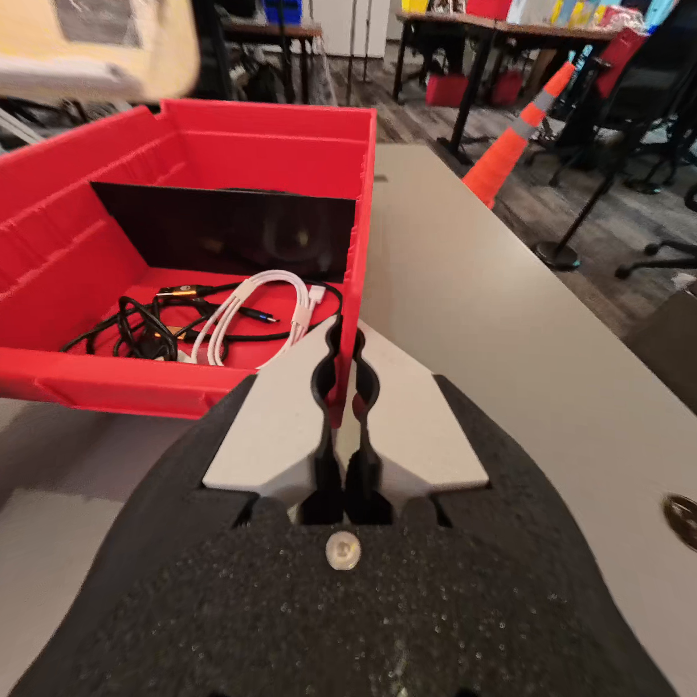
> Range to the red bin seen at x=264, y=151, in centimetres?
Around 30.6cm
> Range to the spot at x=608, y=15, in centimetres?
Around 188.3cm
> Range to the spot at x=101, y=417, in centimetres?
Around 20.5cm
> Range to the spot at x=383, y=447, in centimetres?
Around 7.2cm
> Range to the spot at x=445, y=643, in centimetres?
Around 4.0cm
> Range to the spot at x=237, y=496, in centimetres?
Around 6.2cm
